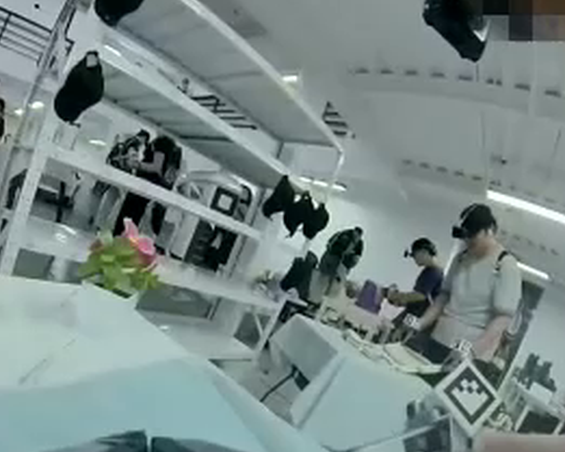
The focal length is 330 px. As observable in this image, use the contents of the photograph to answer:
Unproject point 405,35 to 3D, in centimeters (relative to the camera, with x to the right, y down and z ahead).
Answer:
(105.2, -148.7, 262.7)

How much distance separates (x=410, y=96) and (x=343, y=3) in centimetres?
105.0

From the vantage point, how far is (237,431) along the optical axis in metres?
0.31

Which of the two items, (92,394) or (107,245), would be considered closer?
(92,394)

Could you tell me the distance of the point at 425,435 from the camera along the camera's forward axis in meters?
0.33

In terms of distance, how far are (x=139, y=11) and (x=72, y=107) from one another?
803 mm

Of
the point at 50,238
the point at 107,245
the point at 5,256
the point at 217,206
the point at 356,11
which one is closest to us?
the point at 107,245

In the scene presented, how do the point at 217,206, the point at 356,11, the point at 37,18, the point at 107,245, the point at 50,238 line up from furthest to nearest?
the point at 37,18
the point at 356,11
the point at 217,206
the point at 50,238
the point at 107,245

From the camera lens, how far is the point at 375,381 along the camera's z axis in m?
1.51

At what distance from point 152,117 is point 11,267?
1.23 m

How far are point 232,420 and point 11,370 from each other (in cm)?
24.5

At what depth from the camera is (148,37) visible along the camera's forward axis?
1.70 m

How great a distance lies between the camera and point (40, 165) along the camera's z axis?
93.6 centimetres

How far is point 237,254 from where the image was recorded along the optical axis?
9.222 feet

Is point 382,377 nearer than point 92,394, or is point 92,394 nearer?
point 92,394

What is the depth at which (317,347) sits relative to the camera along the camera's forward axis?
64.72 inches

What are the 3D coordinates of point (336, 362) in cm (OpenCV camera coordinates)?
(27.2, 60.2, 147.9)

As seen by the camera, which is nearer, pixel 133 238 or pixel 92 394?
pixel 92 394

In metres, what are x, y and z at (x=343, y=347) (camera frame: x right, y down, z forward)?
(0.320, 0.577, 1.618)

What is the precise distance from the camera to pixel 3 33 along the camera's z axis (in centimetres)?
448.3

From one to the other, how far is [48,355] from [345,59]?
352.8cm

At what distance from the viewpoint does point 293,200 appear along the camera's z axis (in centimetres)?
210.6

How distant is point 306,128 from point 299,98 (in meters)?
0.38
